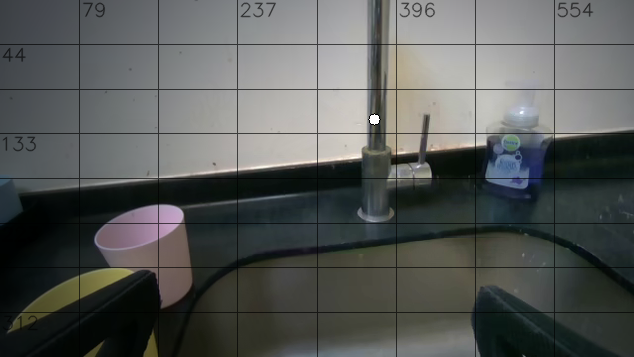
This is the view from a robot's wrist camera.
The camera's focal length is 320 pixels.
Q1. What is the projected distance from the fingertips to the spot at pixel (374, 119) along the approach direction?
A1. 365mm

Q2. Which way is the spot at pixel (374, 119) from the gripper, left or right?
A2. right

